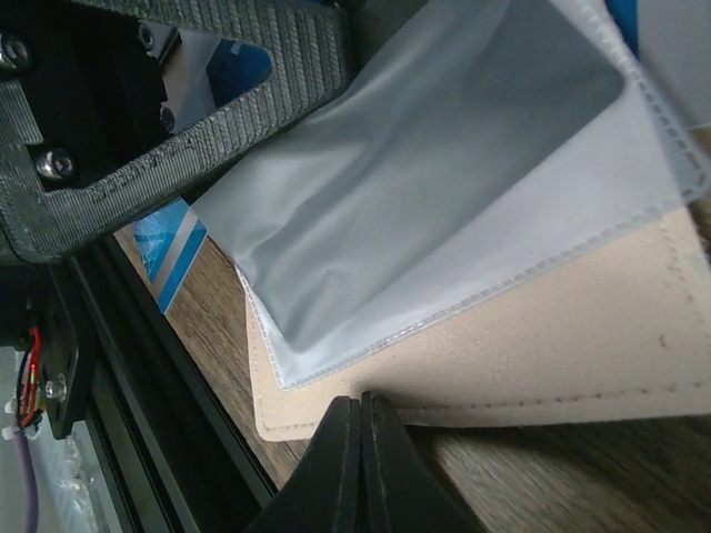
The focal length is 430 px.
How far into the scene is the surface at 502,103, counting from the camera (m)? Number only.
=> 0.076
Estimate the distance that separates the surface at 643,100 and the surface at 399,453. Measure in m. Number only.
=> 0.064
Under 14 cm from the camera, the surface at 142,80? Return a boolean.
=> true
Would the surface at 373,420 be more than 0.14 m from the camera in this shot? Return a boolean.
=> false
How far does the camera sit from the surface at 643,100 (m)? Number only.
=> 0.063
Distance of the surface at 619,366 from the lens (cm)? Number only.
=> 6.5
